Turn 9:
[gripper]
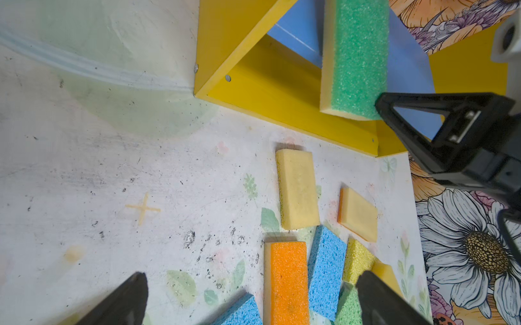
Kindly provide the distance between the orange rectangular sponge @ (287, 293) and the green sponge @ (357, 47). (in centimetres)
Roughly 28.5 centimeters.
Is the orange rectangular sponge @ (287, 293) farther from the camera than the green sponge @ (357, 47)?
Yes.
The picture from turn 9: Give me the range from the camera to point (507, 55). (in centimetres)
Roughly 19.2 centimeters.
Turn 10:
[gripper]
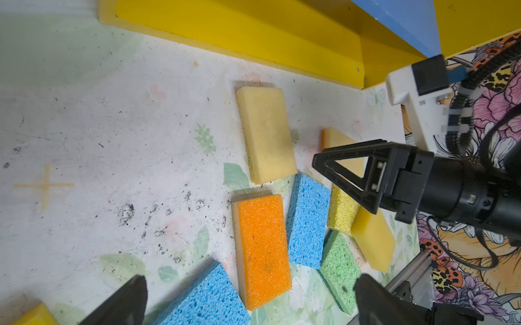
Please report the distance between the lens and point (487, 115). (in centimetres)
Roughly 59.2 centimeters.
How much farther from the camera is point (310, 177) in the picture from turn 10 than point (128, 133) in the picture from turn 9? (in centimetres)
13.8 centimeters.
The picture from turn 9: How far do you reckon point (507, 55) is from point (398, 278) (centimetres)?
Roughly 51.2 centimeters.
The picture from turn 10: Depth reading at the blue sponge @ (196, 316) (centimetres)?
Roughly 20.2 centimeters.
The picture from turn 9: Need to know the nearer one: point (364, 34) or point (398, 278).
Point (364, 34).
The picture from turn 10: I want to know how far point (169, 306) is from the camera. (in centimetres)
Roughly 19.8 centimeters.
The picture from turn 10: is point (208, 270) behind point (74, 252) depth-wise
Yes.
